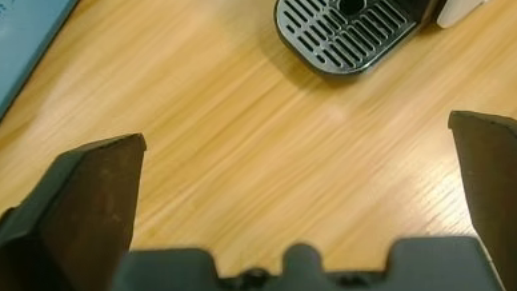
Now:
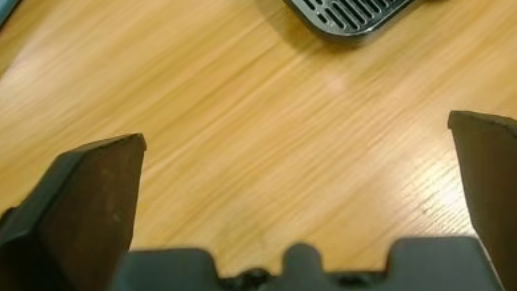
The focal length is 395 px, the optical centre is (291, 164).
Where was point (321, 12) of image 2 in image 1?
[319, 53]
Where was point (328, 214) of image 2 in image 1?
[336, 240]
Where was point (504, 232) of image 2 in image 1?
on the gripper
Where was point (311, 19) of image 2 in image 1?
[310, 60]
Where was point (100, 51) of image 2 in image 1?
[118, 97]
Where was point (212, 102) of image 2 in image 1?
[222, 139]
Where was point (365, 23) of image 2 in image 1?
[361, 61]
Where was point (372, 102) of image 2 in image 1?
[372, 131]
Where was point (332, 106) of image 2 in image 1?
[335, 137]
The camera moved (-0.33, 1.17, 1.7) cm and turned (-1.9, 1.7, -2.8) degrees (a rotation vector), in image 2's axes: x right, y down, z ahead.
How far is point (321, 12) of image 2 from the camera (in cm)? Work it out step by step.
Match in image 1: (319, 53)
Lens distortion: small
Without the rotation = (319, 53) rotated by (1.9, -1.7, 2.8) degrees = (313, 40)
Disparity in y = 40 - 12 = 28 px
Pixels from centre = 40 - 164 = -124 px
Depth = (focal length * move down - pixels from centre * move ahead) / disparity = (395 * 1.17 - (-124) * 1.7) / 28 = (462.15 - (-210.8)) / 28 = 672.95 / 28 = 24.0 cm
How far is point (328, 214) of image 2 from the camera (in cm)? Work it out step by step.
Match in image 1: (336, 240)
Lens distortion: small
Without the rotation = (336, 240) rotated by (1.9, -1.7, 2.8) degrees = (321, 228)
Disparity in y = 228 - 214 = 14 px
Pixels from centre = 228 - 164 = 64 px
Depth = (focal length * move down - pixels from centre * move ahead) / disparity = (395 * 1.17 - 64 * 1.7) / 14 = (462.15 - 108.8) / 14 = 353.35 / 14 = 25.2 cm
